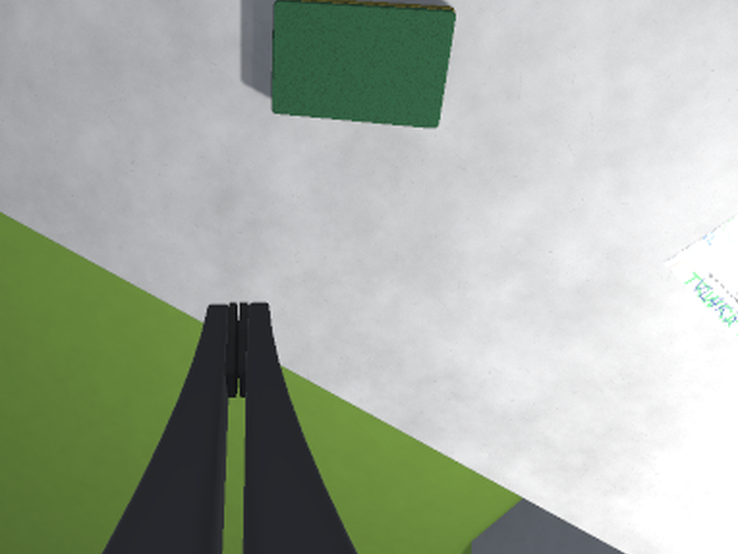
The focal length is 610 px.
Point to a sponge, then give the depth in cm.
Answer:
(360,60), 38.6 cm

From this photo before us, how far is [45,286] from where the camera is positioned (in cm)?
166.4

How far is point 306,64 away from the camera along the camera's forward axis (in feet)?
1.28

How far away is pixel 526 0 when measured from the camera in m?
0.39

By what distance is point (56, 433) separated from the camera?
197.1cm

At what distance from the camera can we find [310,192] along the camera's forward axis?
0.46 metres

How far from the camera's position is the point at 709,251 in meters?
0.46

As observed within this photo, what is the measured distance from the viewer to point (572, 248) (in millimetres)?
468

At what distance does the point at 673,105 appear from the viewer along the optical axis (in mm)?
412

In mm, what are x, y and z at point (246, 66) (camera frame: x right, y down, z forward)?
(-87, -149, 417)
